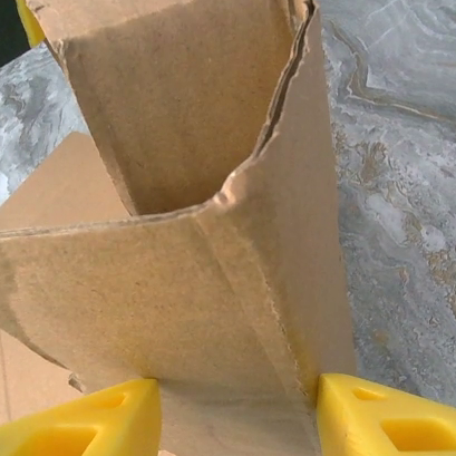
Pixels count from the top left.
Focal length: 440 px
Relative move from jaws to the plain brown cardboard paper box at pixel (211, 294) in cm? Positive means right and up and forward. [-0.5, 3.2, -1.0]
